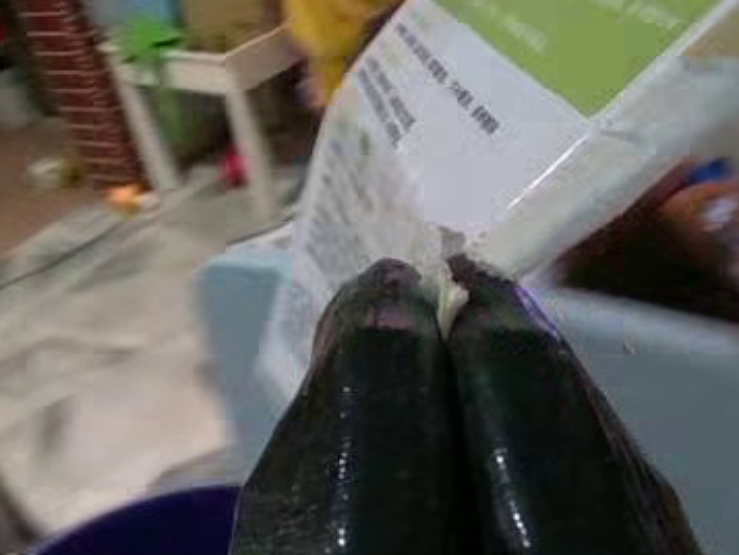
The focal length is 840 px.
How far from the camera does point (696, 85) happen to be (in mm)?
97

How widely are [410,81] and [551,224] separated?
61 mm

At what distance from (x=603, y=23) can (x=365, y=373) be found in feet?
0.239

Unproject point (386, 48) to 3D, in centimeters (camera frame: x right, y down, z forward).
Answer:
(0.3, -4.8, 17.3)

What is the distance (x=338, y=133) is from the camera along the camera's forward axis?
171mm

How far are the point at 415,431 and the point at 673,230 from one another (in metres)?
0.927

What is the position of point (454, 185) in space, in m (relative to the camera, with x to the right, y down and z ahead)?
(0.013, -0.014, 0.126)

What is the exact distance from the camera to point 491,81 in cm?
13.3

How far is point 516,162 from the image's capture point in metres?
0.115

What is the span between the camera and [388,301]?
0.262 ft

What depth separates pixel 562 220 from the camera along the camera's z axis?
10.1cm

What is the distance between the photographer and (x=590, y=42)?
11.6cm

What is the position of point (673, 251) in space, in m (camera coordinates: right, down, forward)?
(0.334, -0.029, 0.926)

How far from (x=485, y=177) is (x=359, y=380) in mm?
60

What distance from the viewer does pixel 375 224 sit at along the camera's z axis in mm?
143

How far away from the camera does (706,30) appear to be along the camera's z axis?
98mm
